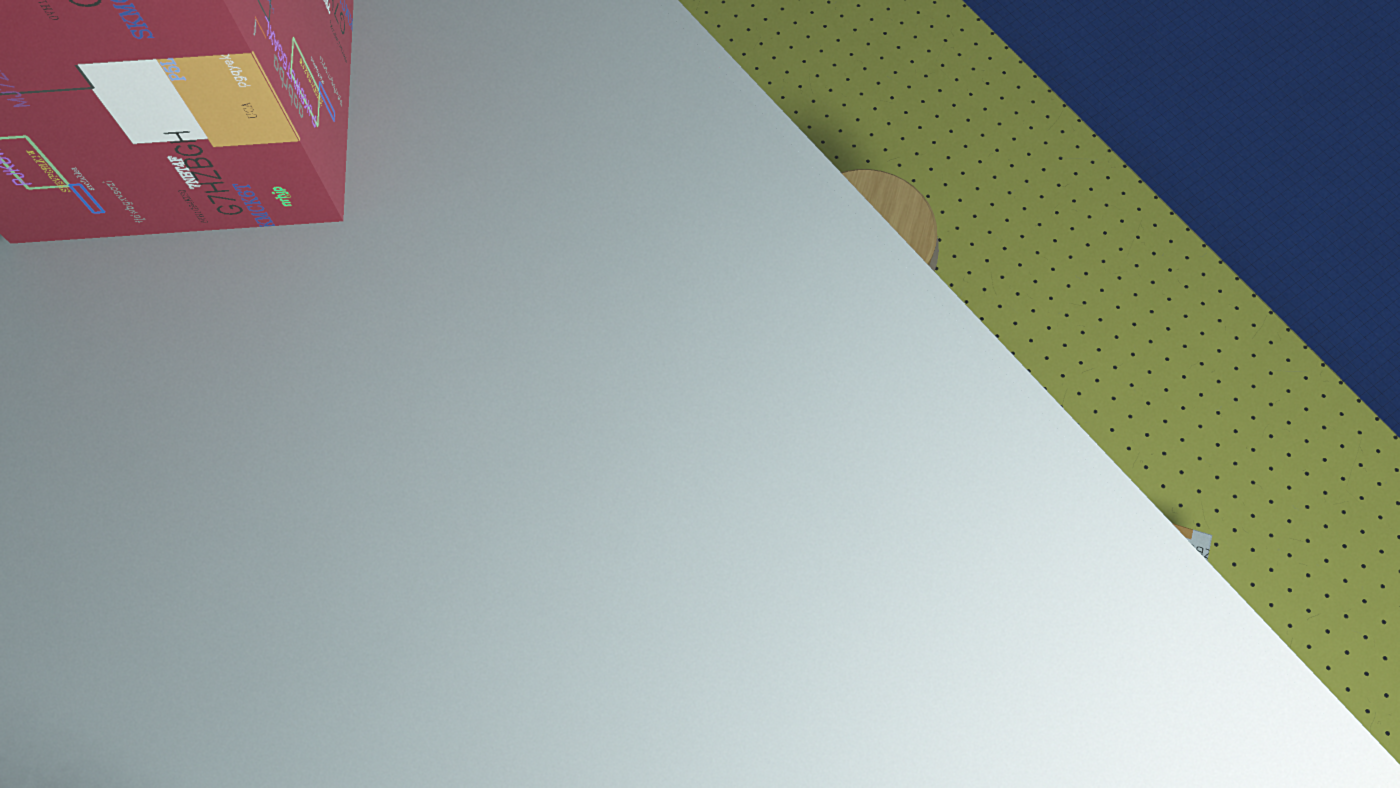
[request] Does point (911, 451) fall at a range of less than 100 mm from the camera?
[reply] No.
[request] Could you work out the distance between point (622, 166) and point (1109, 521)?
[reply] 129 mm.
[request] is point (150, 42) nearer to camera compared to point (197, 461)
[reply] Yes.
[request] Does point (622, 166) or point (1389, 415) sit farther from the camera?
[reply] Point (1389, 415).
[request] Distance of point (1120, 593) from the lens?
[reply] 256 mm.
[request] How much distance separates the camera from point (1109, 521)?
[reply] 262 mm.
